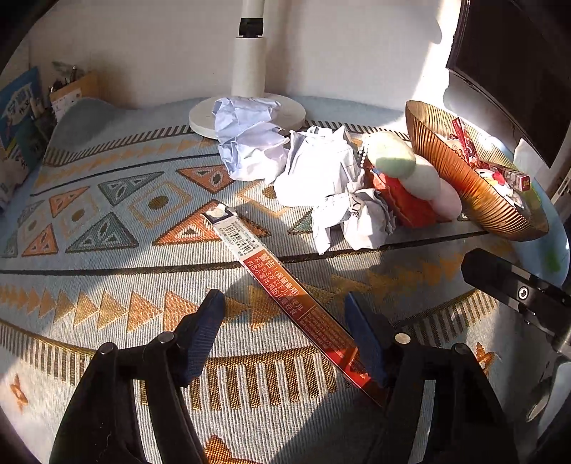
From the viewpoint of this photo, the surface at (327, 417) is 0.09 m away.
From the viewpoint of this photo, the surface at (299, 114) is 0.25 m away.
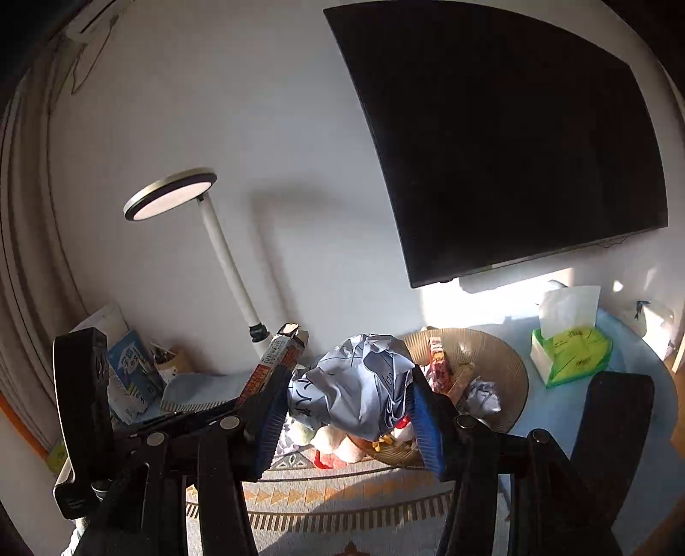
From the viewpoint of this photo, the surface at (516, 211) is 0.36 m away.
From the viewpoint of this photo, the surface at (146, 279) is 0.55 m away.
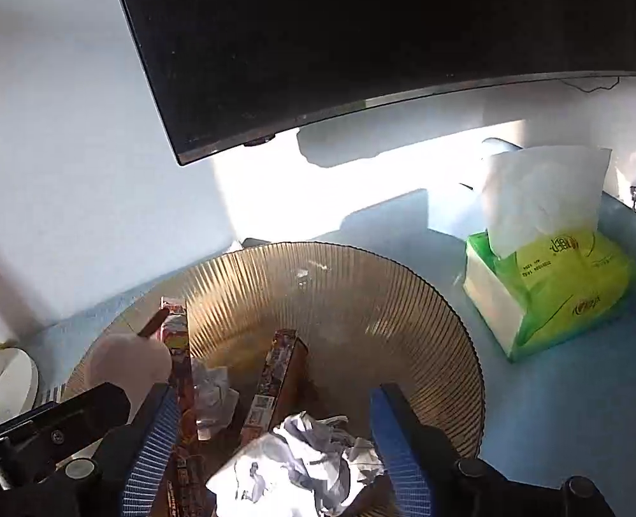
From the viewpoint of this photo, the surface at (77, 113) is 0.30 m away.
From the viewpoint of this photo, the surface at (28, 99) is 0.27 m away.
